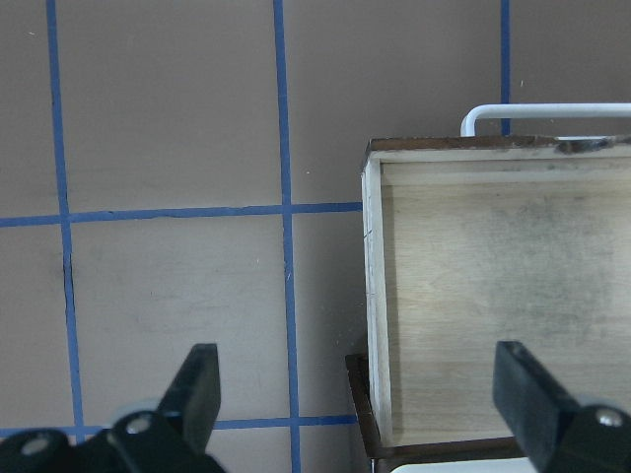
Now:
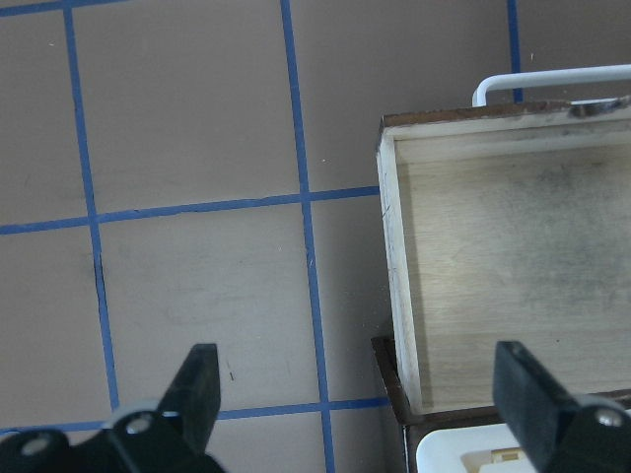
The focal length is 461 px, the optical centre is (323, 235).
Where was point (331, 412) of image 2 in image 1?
[300, 427]
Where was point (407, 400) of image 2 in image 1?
[377, 429]
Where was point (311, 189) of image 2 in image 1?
[293, 201]
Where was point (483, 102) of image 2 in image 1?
[472, 131]
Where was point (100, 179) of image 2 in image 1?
[74, 177]
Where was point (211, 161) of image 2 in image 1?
[192, 166]
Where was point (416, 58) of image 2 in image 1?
[407, 76]
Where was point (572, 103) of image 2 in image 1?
[559, 139]
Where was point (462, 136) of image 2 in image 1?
[449, 164]
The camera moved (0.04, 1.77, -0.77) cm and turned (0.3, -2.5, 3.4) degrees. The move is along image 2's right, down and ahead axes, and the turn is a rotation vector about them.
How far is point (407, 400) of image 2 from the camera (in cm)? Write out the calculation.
In image 1: (377, 429)
Lens distortion: small
Corrected for the turn = (377, 429) rotated by (-0.3, 2.5, -3.4) degrees = (409, 429)
Parallax in y = 429 - 400 = 29 px
Pixels from centre = 429 - 235 = 194 px
Depth = (focal length * move down - pixels from centre * move ahead) / parallax = (461 * 1.77 - 194 * (-0.77)) / 29 = (815.97 - (-149.38)) / 29 = 965.35 / 29 = 33.3 cm
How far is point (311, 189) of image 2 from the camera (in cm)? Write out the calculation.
In image 1: (293, 201)
Lens distortion: small
Corrected for the turn = (293, 201) rotated by (-0.3, 2.5, -3.4) degrees = (311, 205)
Parallax in y = 205 - 189 = 16 px
Pixels from centre = 205 - 235 = -30 px
Depth = (focal length * move down - pixels from centre * move ahead) / parallax = (461 * 1.77 - (-30) * (-0.77)) / 16 = (815.97 - 23.1) / 16 = 792.87 / 16 = 49.6 cm
